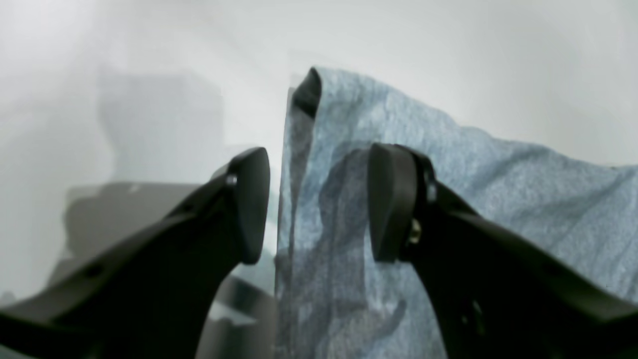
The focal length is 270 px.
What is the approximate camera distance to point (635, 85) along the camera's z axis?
0.714 feet

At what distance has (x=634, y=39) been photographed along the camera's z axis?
22.3cm
